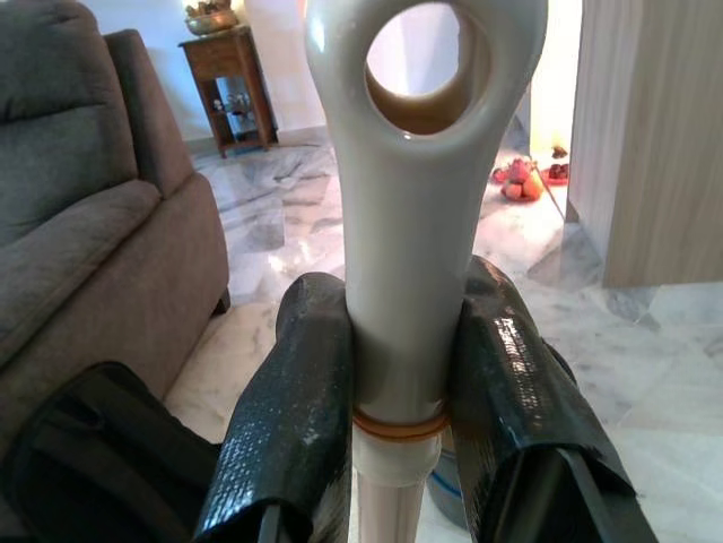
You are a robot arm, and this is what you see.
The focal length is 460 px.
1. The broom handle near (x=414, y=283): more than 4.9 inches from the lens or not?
no
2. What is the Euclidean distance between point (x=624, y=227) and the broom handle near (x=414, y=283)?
49.6 inches
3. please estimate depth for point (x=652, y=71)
37.0 inches
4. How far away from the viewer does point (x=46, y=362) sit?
31.4 inches
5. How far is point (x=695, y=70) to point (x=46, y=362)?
53.1 inches
